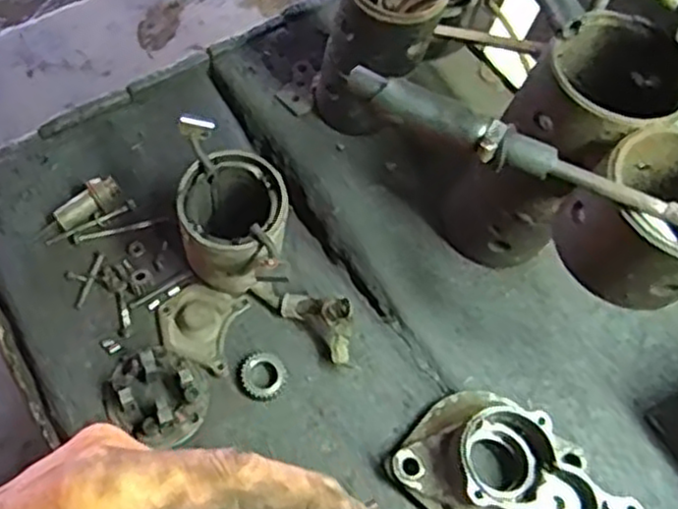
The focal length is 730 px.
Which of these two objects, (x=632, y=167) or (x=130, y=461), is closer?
(x=130, y=461)

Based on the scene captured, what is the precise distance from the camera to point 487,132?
434 mm

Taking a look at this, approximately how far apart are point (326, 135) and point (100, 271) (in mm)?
251

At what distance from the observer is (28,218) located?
0.63m

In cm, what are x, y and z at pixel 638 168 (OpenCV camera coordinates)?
(18.8, -5.8, 50.5)

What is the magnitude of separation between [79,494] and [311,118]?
529 mm

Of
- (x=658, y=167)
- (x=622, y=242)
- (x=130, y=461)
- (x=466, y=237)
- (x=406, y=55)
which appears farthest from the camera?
(x=466, y=237)

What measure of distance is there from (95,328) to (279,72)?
316 mm

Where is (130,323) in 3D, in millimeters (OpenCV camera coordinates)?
(-178, 58, 606)

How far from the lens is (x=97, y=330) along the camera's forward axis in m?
0.60

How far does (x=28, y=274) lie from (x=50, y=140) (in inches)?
5.18

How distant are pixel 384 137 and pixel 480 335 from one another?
20.3 cm

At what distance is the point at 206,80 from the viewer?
28.04 inches

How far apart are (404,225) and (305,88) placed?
0.17 meters

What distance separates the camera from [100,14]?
1.82 m

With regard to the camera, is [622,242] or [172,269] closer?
[622,242]

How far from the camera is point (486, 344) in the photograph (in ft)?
2.12

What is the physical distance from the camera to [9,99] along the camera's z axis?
1.67 m

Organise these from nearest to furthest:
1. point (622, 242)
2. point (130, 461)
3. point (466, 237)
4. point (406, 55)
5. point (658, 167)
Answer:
point (130, 461)
point (622, 242)
point (658, 167)
point (406, 55)
point (466, 237)

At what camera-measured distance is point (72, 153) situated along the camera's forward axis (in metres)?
0.66

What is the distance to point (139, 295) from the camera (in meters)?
0.62

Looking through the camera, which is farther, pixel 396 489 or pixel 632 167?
pixel 396 489

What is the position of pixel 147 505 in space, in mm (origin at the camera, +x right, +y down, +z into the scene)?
(-60, 77, 229)
